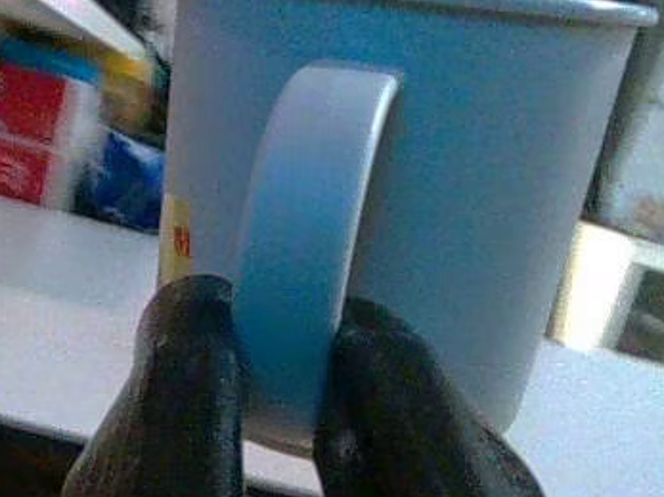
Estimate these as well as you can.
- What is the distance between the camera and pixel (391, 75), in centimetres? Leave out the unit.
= 10.5
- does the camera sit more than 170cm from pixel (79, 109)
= nope
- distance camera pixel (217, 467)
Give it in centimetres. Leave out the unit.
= 6.4
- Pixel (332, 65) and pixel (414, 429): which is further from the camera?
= pixel (332, 65)
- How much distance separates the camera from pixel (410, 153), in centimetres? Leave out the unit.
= 10.9
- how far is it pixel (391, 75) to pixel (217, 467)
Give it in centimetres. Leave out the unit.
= 6.0
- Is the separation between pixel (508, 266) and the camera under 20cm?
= yep
